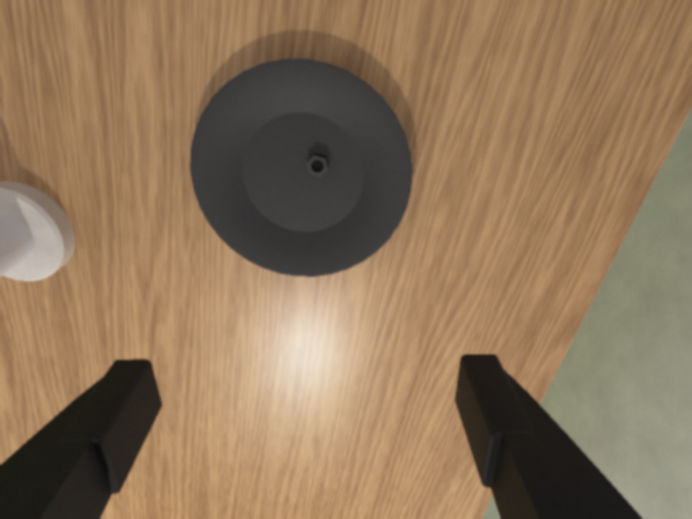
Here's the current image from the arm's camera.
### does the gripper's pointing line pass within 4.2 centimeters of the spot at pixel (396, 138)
nope

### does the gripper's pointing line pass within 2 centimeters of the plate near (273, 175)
nope

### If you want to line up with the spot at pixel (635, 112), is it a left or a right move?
right

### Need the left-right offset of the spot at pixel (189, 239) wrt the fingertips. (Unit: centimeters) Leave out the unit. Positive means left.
+12.9

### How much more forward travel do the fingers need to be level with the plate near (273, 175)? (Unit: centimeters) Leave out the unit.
26.7

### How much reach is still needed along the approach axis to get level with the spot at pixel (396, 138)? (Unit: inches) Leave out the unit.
9.9

